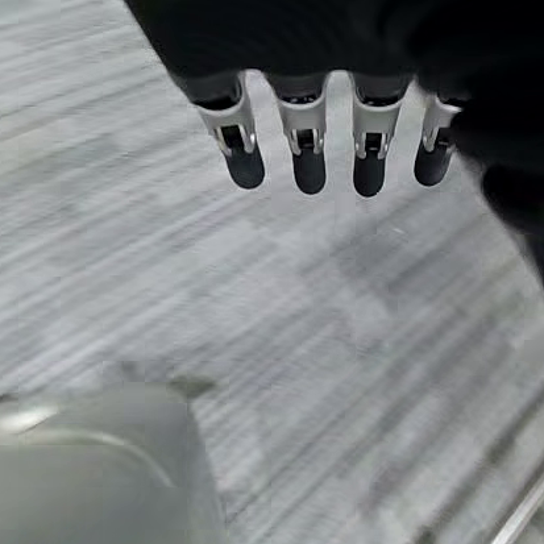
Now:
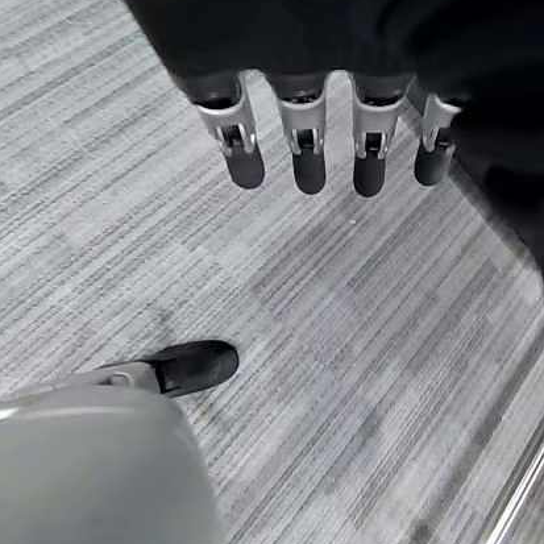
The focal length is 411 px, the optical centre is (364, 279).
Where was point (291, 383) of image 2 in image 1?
[323, 364]
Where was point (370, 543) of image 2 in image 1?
[374, 538]
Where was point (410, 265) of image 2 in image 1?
[444, 279]
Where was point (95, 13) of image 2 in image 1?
hidden
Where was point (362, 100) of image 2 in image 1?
on the gripper
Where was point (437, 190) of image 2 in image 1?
[476, 217]
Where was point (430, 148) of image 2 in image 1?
on the gripper
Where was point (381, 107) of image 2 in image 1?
on the gripper
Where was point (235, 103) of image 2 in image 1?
on the gripper
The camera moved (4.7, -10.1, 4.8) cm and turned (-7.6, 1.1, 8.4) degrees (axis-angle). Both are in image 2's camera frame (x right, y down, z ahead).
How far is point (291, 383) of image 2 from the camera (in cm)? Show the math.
Match in image 1: (323, 364)
Lens distortion: small
Without the rotation = (323, 364) rotated by (7.6, -1.1, -8.4) degrees = (325, 314)
Disparity in y = 314 − 383 = -69 px
Pixels from centre = 314 − 279 = 35 px
Depth = (focal length × move down − pixels from centre × move ahead) ÷ disparity = (411 × (-10.1) − 35 × 4.8) ÷ (-69) = (-4151.1 − 168) ÷ (-69) = -4319.1 ÷ (-69) = 62.6 cm
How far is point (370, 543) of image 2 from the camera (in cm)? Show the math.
Match in image 1: (374, 538)
Lens distortion: small
Without the rotation = (374, 538) rotated by (7.6, -1.1, -8.4) degrees = (397, 464)
Disparity in y = 464 − 543 = -79 px
Pixels from centre = 464 − 279 = 185 px
Depth = (focal length × move down − pixels from centre × move ahead) ÷ disparity = (411 × (-10.1) − 185 × 4.8) ÷ (-79) = (-4151.1 − 888) ÷ (-79) = -5039.1 ÷ (-79) = 63.8 cm
